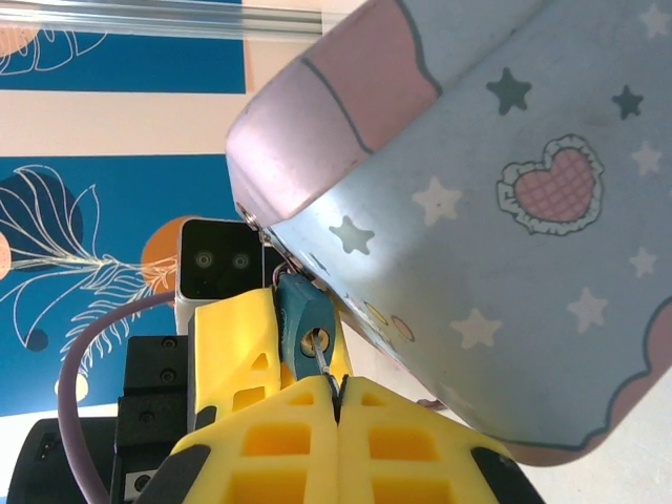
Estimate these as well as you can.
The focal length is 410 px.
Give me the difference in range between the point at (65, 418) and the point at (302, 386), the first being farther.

Approximately 0.094 meters

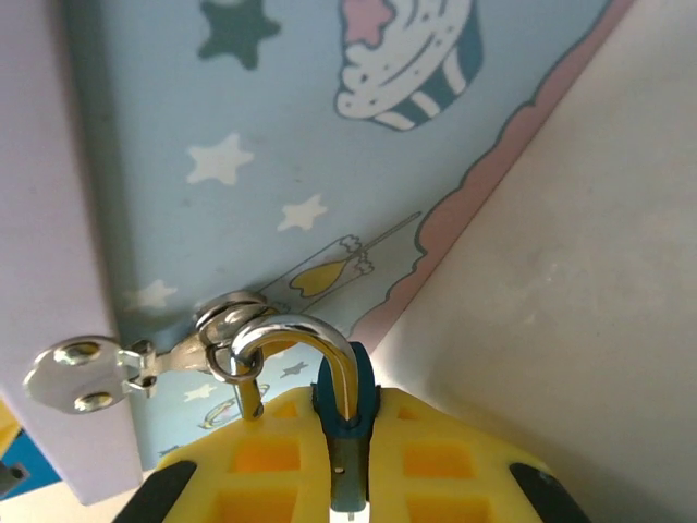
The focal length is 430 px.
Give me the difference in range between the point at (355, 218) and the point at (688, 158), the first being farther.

Approximately 0.022 meters

